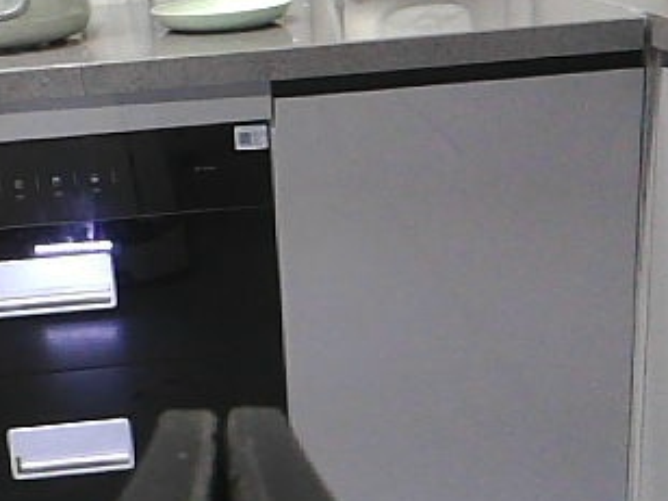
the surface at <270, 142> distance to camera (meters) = 1.34
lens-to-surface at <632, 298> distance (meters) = 1.48
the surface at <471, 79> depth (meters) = 1.35
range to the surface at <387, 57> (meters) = 1.31
